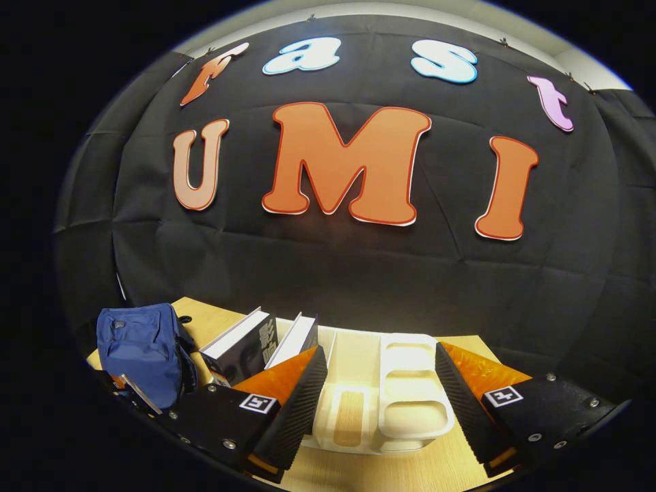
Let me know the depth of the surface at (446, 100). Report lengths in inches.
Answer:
approximately 13.4 inches
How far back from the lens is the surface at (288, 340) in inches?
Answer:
approximately 10.2 inches
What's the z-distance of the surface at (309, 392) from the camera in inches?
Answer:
approximately 3.8 inches
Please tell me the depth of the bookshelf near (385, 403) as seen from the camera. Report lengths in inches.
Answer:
approximately 8.1 inches
